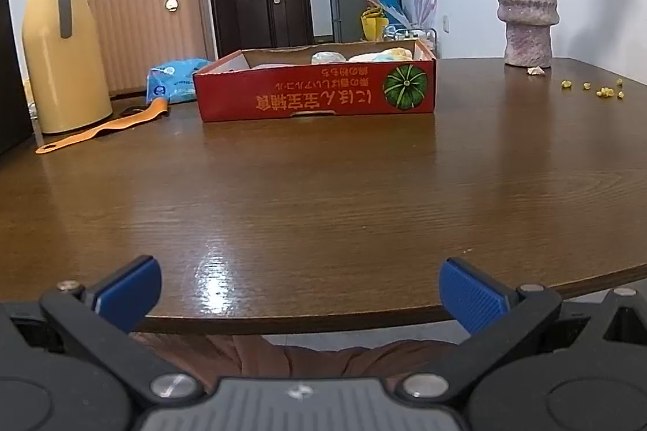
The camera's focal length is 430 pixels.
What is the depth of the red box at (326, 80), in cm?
57.7
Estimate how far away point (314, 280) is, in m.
0.255
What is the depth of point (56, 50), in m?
0.600
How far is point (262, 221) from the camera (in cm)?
32.9
